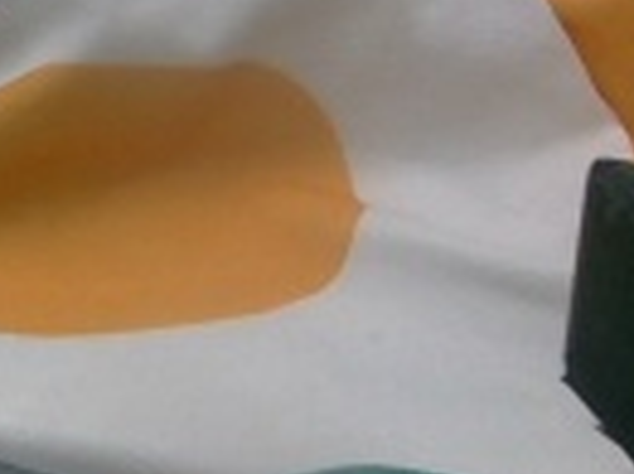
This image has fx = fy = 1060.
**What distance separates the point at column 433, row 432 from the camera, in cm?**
16.9 centimeters.

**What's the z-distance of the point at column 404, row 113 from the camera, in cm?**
21.9 centimeters.

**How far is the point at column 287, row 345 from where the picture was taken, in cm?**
18.5 centimeters.

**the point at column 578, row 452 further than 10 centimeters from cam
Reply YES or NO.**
YES.

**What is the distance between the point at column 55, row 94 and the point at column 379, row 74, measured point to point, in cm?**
6.6 centimeters.

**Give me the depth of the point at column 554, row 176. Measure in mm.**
222 millimeters.

